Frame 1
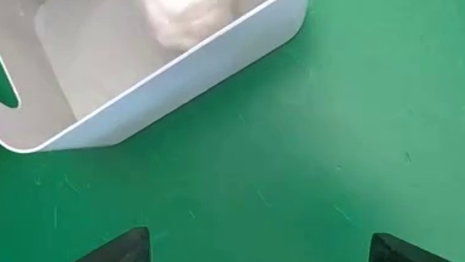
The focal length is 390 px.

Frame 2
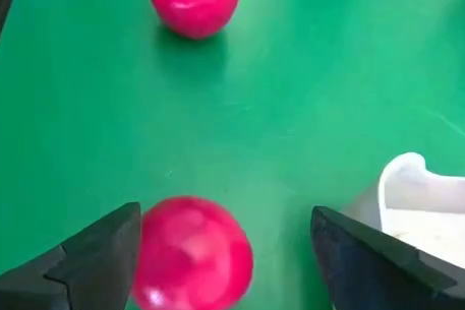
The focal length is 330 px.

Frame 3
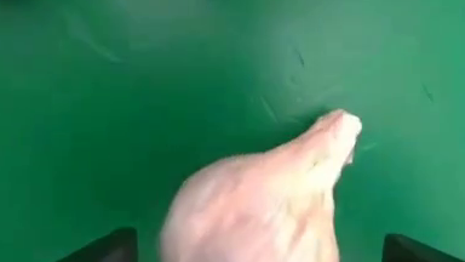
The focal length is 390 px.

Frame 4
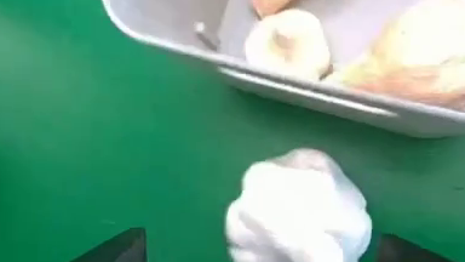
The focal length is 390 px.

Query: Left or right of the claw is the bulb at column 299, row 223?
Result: right
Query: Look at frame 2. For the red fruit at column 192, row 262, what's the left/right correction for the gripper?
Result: 13 millimetres left
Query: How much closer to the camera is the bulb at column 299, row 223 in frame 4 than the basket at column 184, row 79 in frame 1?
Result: 79 millimetres
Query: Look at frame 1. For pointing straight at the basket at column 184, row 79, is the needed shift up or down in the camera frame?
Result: up
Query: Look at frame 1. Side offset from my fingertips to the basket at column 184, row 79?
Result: 34 millimetres left
